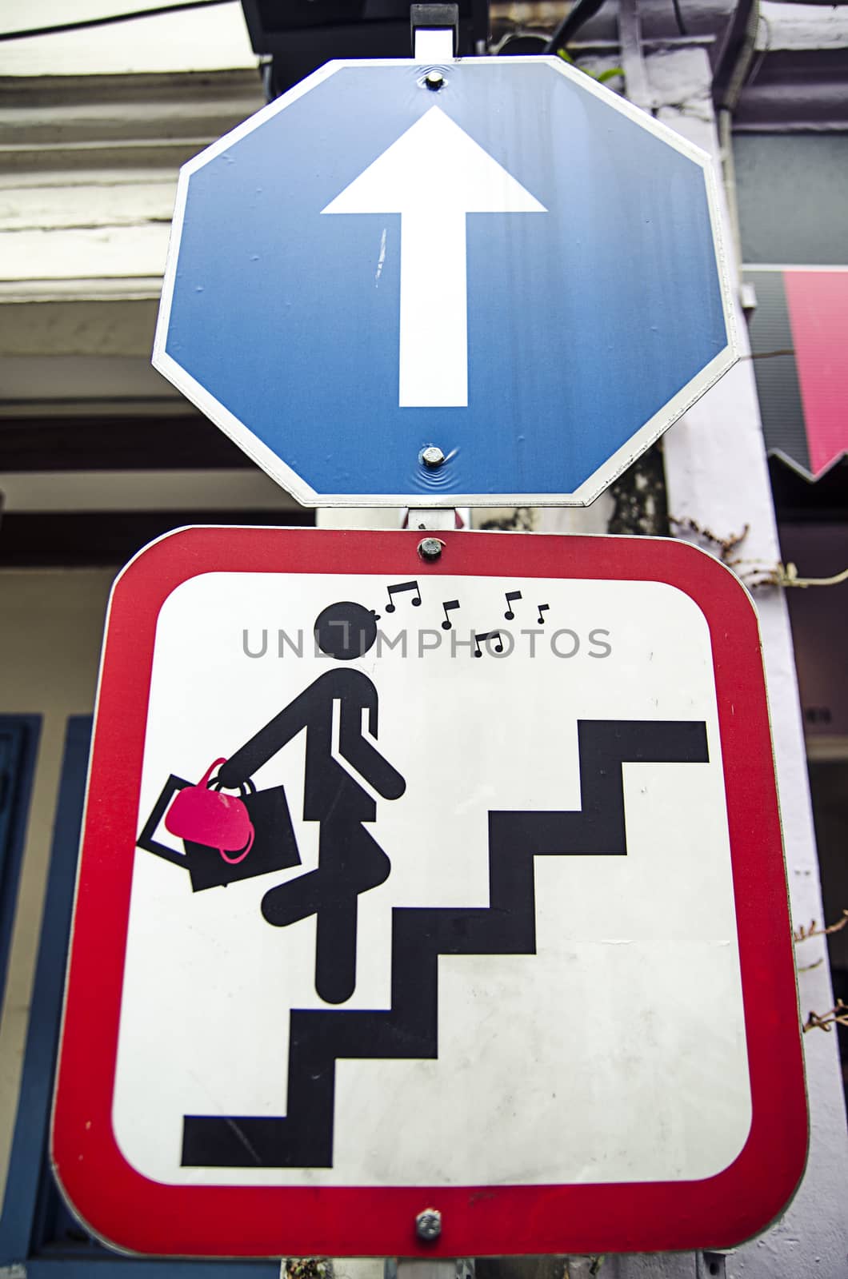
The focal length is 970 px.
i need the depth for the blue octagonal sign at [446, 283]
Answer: about 36.2 in
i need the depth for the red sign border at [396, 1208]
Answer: about 27.7 in
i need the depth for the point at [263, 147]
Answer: about 38.5 in
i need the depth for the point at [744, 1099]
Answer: about 29.0 in
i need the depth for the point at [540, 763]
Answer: about 31.4 in
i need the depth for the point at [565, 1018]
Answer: about 29.3 in
